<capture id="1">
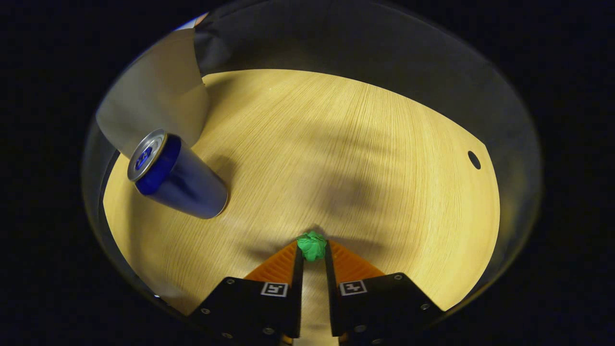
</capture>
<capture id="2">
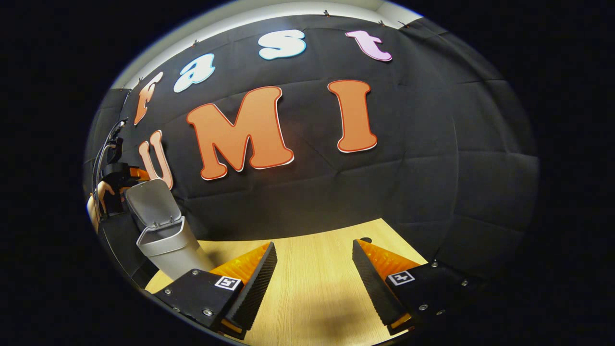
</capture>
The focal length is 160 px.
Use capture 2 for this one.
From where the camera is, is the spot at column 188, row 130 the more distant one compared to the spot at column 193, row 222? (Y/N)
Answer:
N
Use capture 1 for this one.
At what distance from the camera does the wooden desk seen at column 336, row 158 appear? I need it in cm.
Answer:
21.7 centimeters
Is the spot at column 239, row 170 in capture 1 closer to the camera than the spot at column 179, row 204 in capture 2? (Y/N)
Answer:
Y
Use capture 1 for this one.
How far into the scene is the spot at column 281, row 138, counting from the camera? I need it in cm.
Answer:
23.5 centimeters
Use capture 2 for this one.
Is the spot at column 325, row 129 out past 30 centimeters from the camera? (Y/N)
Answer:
Y
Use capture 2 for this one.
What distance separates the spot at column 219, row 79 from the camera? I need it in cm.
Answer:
44.9 centimeters
